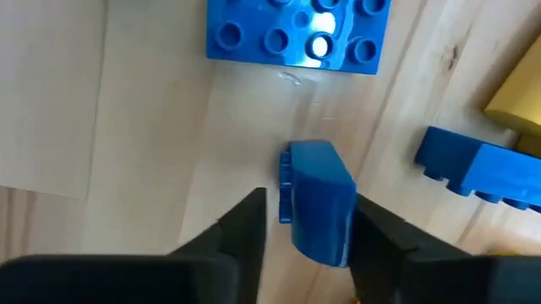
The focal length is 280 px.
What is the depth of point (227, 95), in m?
0.122
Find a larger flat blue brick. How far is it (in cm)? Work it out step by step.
Pixel: (291, 31)
Endpoints: (206, 37), (384, 37)
Span in the image = 384 − 206 = 178 px
True span ≈ 6.5 cm
Depth = focal length × true span / span in the image = 280 × 6.5 / 178 = 10.2 cm
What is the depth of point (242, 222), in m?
0.074
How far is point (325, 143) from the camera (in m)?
0.126
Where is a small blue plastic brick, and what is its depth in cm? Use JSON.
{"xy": [319, 201], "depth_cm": 8.3}
